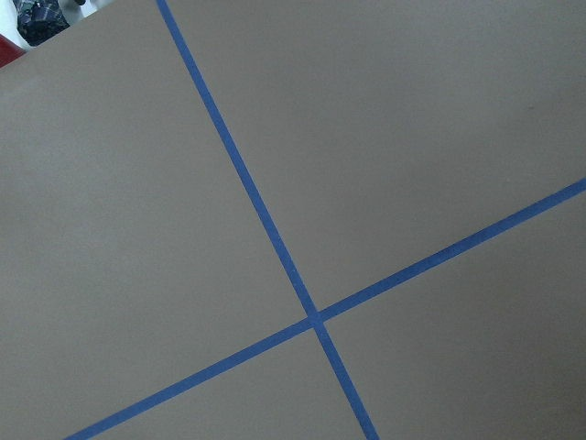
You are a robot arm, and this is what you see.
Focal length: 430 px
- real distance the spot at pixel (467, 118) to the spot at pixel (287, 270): 22 centimetres
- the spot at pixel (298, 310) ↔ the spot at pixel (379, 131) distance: 18 centimetres
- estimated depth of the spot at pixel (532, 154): 38 centimetres
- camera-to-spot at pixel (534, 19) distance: 39 centimetres
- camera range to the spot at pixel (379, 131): 40 centimetres
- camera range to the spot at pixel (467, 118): 39 centimetres
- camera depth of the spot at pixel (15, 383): 42 centimetres
